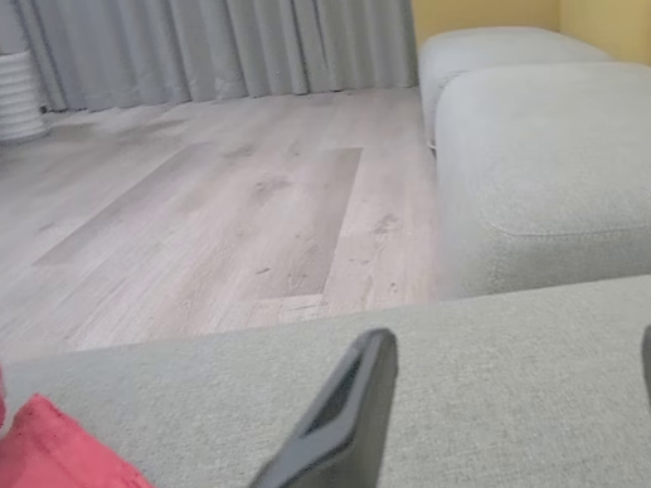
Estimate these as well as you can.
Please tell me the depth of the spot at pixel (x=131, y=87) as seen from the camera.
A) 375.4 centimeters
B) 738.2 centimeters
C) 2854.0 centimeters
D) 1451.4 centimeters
A

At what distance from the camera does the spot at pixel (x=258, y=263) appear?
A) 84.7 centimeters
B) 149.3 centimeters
B

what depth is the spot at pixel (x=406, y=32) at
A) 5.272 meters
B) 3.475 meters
B

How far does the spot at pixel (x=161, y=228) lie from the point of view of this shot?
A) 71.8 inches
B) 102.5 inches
A

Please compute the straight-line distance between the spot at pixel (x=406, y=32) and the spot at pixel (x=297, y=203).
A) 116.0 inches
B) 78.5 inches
B

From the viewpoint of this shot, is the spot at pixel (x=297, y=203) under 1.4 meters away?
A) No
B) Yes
A

